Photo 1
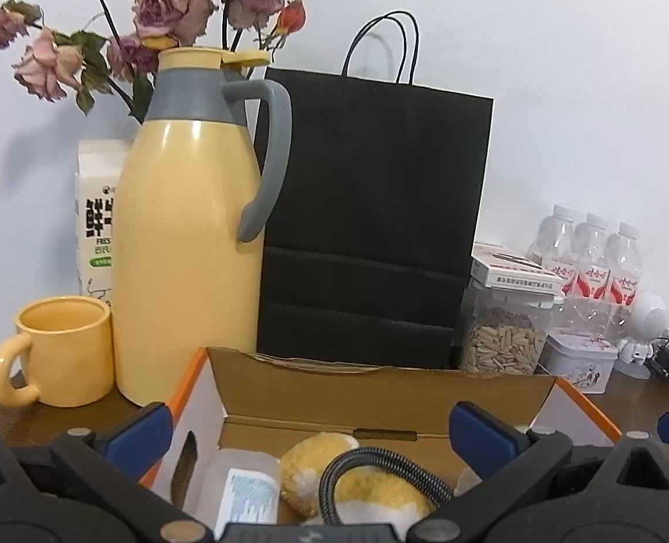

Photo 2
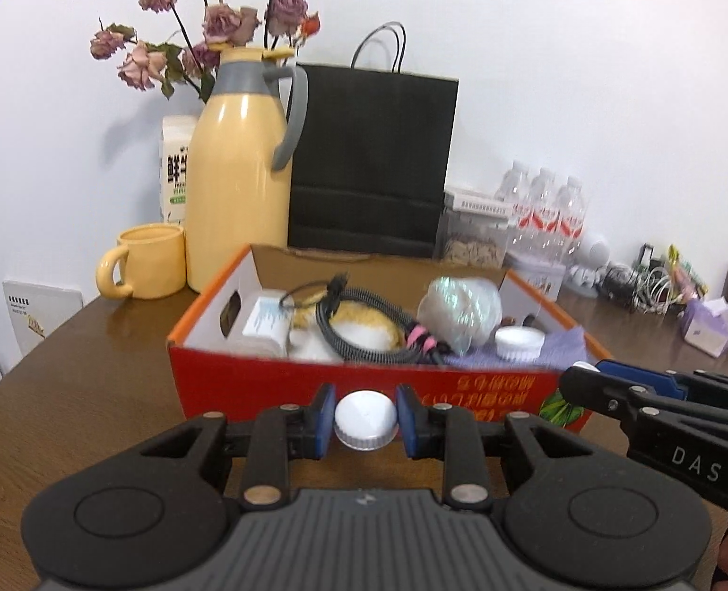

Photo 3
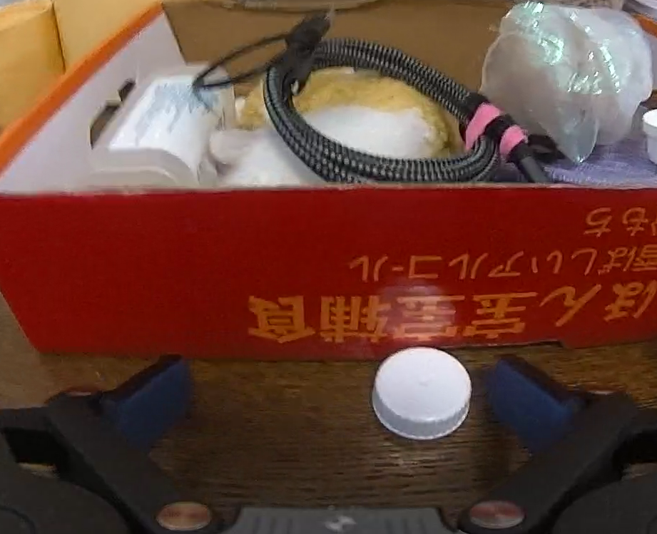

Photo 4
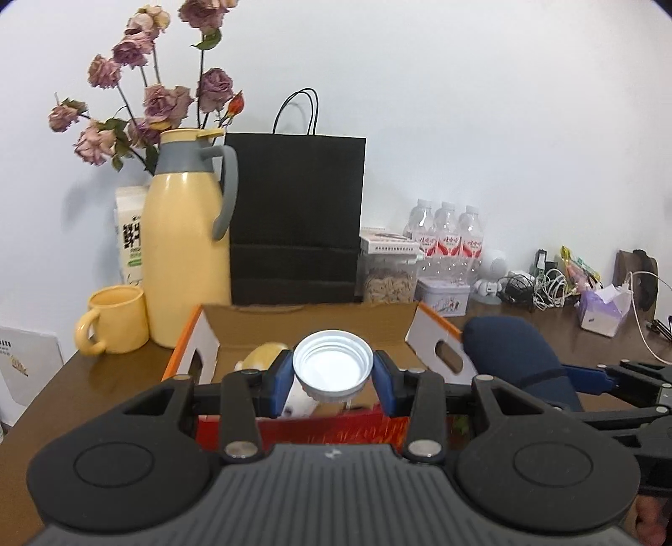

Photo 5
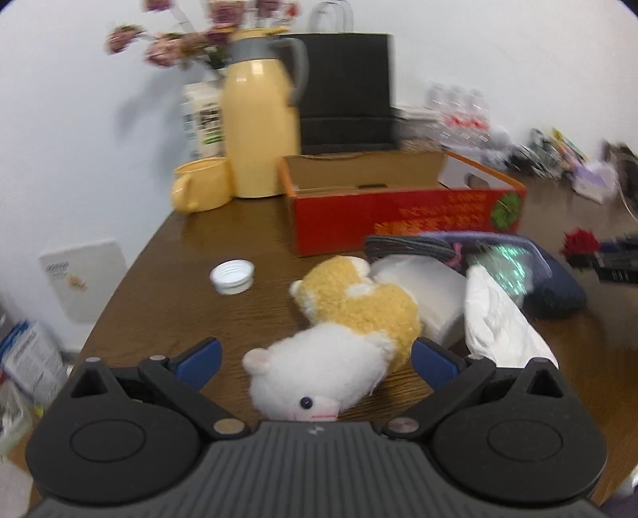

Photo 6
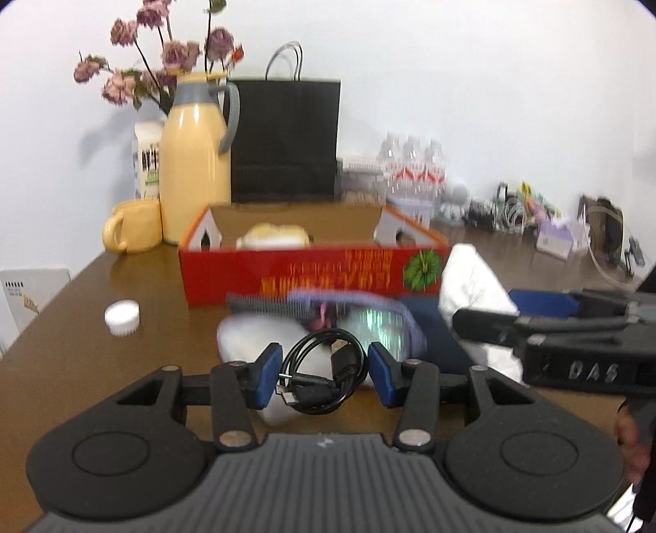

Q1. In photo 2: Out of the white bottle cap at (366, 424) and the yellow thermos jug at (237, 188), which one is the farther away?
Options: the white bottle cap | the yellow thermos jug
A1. the yellow thermos jug

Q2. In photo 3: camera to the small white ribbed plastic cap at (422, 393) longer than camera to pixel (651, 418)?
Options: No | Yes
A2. Yes

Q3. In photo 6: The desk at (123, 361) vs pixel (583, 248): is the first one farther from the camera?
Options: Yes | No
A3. No

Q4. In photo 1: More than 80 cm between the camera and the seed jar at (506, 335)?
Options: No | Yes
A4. No

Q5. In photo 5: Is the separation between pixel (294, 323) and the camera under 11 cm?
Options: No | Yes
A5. No

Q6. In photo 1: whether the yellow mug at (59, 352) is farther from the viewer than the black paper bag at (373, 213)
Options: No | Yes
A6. No

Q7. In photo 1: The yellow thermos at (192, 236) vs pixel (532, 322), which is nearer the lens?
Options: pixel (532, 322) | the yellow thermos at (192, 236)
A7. the yellow thermos at (192, 236)

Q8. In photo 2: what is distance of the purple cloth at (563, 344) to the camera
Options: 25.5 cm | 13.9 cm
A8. 25.5 cm

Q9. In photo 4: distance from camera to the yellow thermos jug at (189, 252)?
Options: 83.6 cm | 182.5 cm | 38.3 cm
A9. 38.3 cm

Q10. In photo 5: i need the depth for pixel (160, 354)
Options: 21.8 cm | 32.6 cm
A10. 21.8 cm

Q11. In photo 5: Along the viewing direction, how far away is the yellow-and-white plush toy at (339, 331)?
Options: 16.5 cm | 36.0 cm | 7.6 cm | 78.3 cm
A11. 16.5 cm

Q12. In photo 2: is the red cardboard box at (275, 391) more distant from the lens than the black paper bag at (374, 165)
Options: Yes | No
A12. No

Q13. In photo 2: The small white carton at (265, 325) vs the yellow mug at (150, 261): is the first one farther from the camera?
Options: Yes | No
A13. No

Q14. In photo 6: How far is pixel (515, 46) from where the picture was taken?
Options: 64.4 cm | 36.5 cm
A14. 64.4 cm

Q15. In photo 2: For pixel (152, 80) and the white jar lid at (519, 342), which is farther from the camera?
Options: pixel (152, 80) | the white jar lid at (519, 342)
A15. pixel (152, 80)

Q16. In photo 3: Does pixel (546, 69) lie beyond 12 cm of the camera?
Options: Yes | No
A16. Yes

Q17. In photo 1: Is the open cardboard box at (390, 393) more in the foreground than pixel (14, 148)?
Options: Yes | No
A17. Yes

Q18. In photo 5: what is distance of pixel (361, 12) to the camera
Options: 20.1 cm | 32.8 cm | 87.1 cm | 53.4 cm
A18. 53.4 cm

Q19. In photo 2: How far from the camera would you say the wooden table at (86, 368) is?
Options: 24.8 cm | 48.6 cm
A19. 24.8 cm

